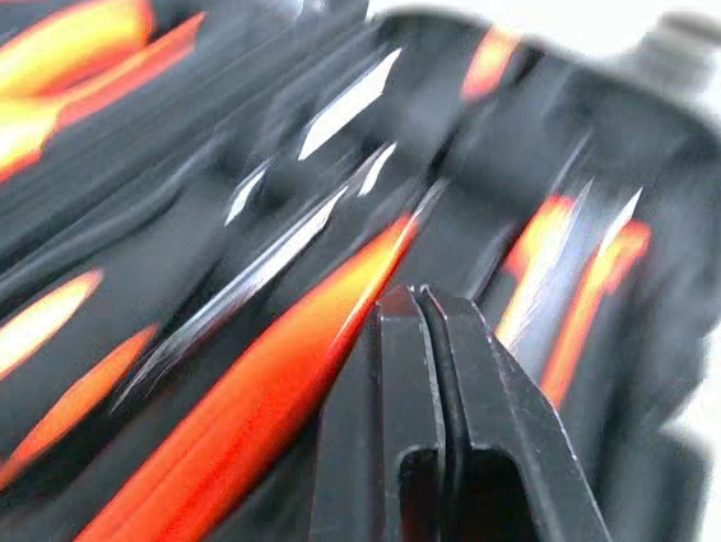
### what depth is the point at (617,394) at
Roughly 3.8 inches.

### how far away is the point at (340,43) from the point at (55,149)
Roughly 3.2 inches.

### What is the Euclidean distance between the point at (617,394) and the point at (691,214)?
Roughly 2.4 inches.

